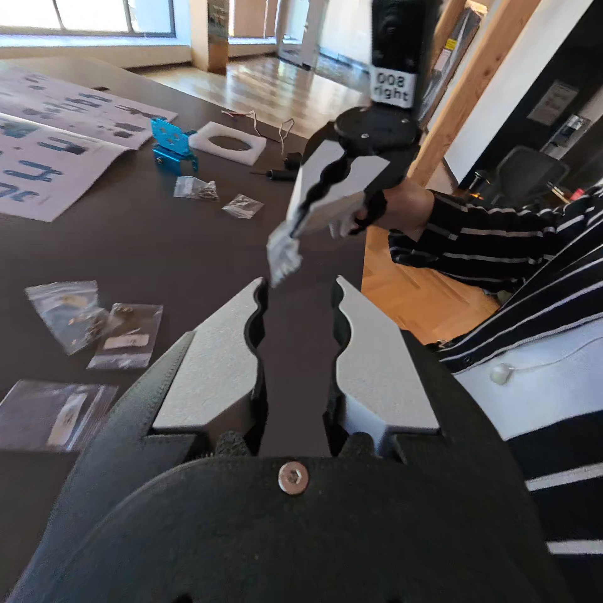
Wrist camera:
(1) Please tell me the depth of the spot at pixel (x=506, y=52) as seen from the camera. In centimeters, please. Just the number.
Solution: 167.3
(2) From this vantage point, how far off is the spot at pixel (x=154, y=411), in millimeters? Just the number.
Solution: 67
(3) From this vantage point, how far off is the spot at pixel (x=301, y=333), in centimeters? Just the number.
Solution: 25.5
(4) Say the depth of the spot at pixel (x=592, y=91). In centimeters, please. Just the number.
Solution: 329.4
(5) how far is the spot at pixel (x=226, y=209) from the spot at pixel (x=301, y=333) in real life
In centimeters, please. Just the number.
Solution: 21.5
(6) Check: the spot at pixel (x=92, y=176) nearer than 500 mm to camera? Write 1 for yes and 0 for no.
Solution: 1
